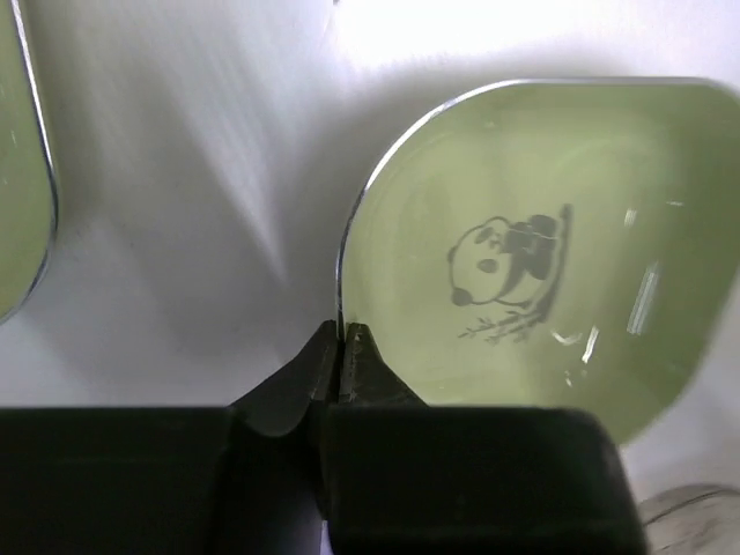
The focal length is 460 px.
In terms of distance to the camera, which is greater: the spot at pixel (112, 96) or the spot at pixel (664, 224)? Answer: the spot at pixel (664, 224)
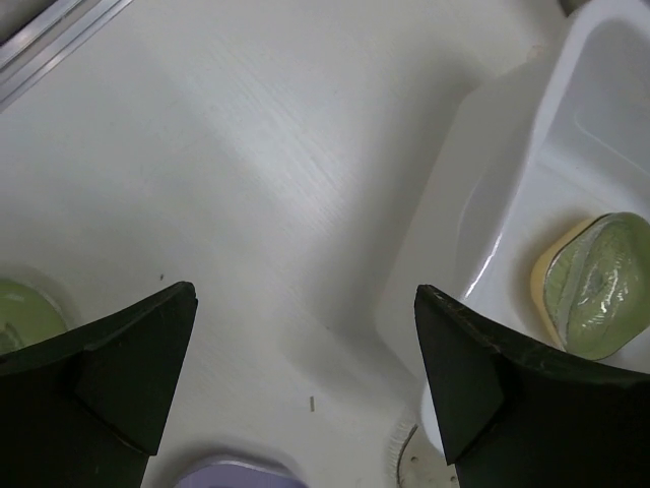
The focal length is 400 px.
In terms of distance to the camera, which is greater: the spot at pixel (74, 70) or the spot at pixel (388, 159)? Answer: the spot at pixel (388, 159)
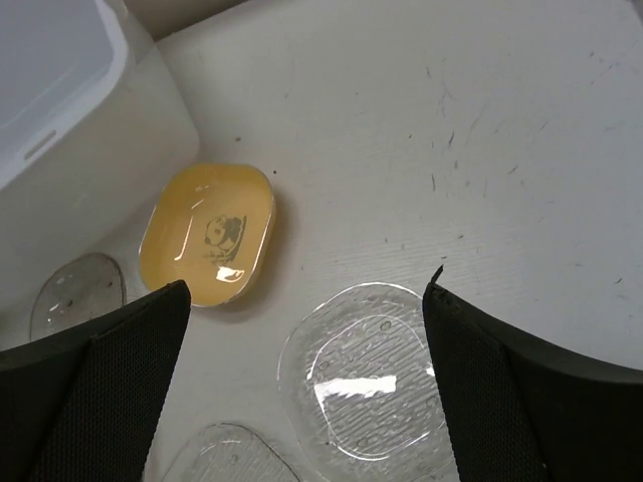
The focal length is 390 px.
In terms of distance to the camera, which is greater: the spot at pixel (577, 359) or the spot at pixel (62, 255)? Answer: the spot at pixel (62, 255)
